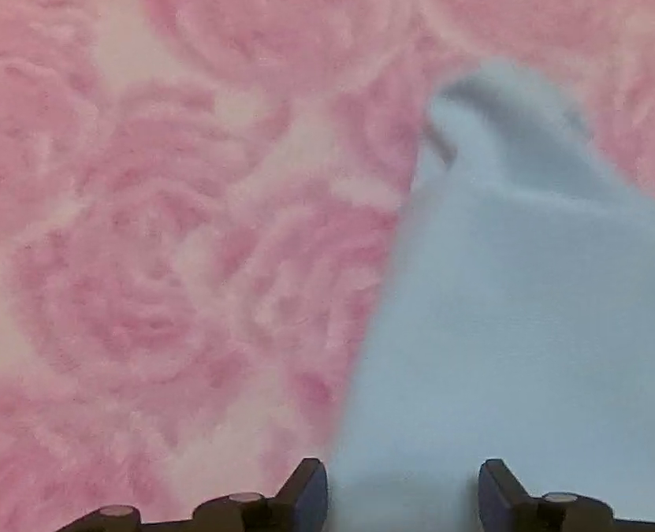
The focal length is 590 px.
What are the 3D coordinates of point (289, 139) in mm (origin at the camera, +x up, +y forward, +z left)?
(54, 245, 17)

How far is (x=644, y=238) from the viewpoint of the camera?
19.5cm

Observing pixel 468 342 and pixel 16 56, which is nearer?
pixel 468 342

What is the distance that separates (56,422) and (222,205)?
0.109m

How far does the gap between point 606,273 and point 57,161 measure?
228 millimetres

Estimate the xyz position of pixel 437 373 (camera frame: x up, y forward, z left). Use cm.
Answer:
(-3.4, 18.1, -3.5)

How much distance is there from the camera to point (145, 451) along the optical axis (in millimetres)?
209

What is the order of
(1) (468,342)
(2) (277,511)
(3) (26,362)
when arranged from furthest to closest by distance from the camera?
(3) (26,362) → (1) (468,342) → (2) (277,511)

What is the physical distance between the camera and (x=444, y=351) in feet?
0.603

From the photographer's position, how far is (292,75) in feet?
0.837

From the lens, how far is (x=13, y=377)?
8.31 inches

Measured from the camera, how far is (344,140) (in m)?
0.246

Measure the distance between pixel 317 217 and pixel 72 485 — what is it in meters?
0.145

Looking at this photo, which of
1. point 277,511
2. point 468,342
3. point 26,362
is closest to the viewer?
point 277,511

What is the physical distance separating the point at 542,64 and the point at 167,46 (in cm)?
18.0

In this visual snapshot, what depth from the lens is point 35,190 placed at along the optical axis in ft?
0.763

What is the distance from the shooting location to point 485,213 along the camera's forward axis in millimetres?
197

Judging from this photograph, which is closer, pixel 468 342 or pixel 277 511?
pixel 277 511

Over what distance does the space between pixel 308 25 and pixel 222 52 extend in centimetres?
4.2

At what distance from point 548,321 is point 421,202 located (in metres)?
0.061

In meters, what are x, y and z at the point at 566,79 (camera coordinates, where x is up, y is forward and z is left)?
(0.096, 0.263, -0.114)

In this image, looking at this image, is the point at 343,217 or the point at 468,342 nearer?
the point at 468,342

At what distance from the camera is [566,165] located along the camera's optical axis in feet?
0.664
